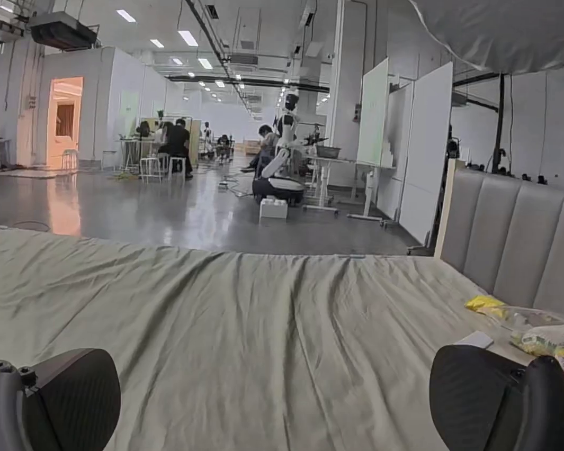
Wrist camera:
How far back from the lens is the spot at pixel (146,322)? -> 54 cm.
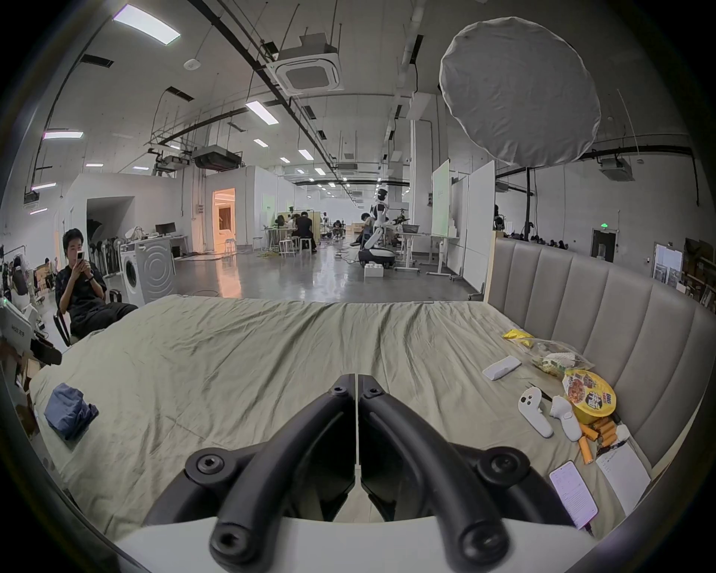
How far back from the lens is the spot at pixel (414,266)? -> 438 cm.
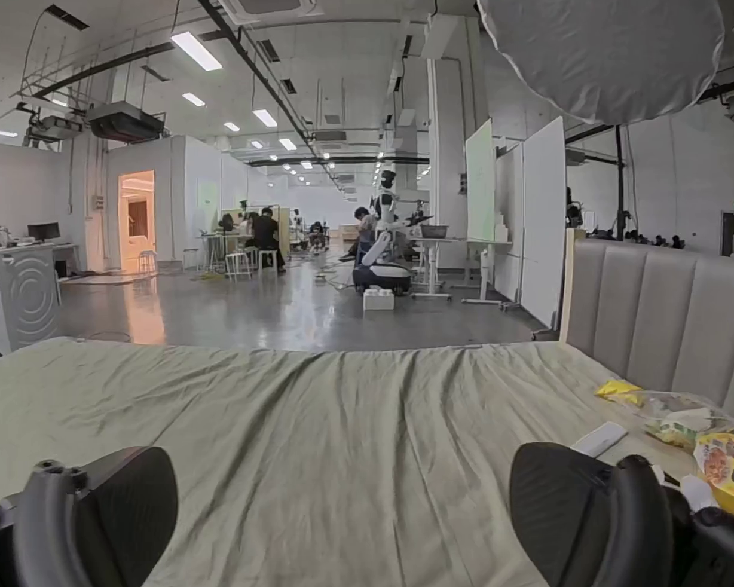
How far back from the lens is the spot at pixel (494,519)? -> 37 cm.
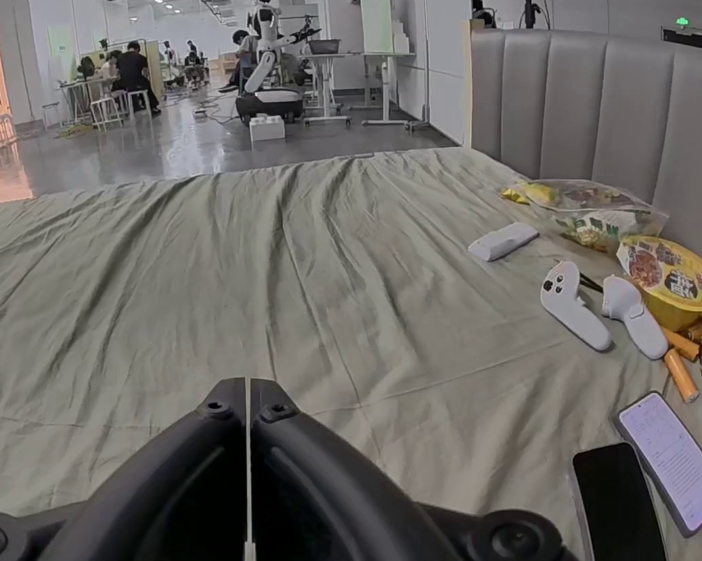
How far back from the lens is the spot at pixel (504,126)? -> 91 cm.
